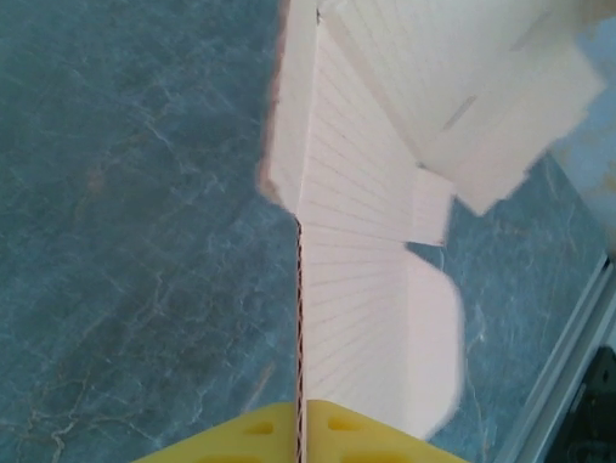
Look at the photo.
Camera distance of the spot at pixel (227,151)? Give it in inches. approximately 14.6 in
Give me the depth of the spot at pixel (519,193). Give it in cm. approximately 58.3 cm
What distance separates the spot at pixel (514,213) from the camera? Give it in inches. approximately 22.1 in
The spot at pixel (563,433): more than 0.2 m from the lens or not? yes
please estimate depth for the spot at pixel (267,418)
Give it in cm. approximately 8.1 cm
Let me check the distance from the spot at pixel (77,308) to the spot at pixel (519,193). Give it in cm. approximately 50.6 cm
